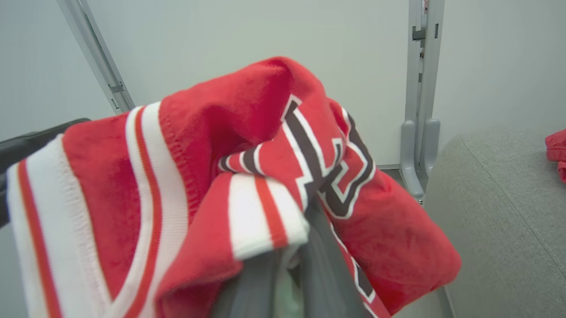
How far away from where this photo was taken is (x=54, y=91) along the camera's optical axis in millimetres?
613

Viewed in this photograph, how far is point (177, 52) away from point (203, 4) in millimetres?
174

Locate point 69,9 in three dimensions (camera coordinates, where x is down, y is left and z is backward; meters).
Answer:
(-0.439, 0.624, -0.655)

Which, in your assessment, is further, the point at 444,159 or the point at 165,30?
the point at 165,30

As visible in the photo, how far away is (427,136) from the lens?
2.401 ft

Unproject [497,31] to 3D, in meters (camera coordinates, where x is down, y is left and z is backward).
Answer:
(-0.316, -0.530, -0.573)

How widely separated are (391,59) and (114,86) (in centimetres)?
90.0

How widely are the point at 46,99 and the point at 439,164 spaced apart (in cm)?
94.9

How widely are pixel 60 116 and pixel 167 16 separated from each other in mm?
418

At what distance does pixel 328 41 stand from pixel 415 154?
1.458ft

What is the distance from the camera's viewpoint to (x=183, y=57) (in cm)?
76.7

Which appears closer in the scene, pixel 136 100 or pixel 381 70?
pixel 381 70

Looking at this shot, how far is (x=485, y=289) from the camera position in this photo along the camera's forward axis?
0.958ft

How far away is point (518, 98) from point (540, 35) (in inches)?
6.34

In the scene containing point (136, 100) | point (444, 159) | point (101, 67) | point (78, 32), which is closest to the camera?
point (444, 159)

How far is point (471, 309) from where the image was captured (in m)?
0.323

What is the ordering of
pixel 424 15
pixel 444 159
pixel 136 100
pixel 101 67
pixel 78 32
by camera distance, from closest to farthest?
pixel 444 159 → pixel 424 15 → pixel 78 32 → pixel 101 67 → pixel 136 100

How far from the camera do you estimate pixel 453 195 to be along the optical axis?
399 millimetres

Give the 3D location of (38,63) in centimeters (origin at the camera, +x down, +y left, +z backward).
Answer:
(-24.6, 62.8, -57.6)

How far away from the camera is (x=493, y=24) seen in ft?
1.867

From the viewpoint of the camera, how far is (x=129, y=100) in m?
0.873

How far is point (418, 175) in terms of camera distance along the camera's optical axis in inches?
29.87

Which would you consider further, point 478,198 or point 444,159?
point 444,159
